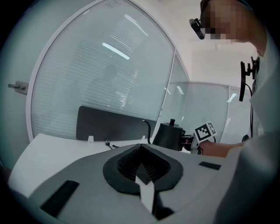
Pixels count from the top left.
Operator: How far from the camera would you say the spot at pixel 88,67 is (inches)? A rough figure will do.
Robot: 12 inches
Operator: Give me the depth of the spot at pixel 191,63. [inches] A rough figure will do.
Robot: 62 inches
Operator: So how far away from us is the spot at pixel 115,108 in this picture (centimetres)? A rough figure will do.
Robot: 51 centimetres
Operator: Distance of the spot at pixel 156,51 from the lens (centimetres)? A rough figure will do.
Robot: 63 centimetres
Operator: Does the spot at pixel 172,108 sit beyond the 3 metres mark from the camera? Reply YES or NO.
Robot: NO
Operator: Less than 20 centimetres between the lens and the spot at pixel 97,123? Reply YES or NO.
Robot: NO
